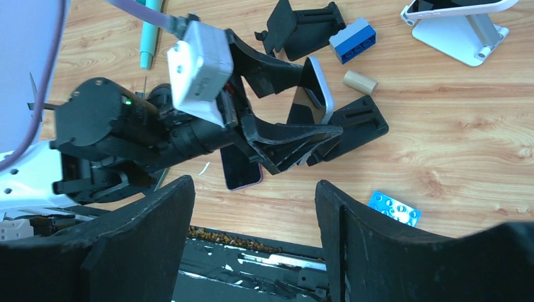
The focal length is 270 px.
Say right or left: which way should the wooden cylinder at 360,82 move to be centred horizontally in this photo?
Left.
so is the flat black phone stand at 358,121 within 20 inches of the fingertips in a straight line or what? Reply YES or NO.
YES.
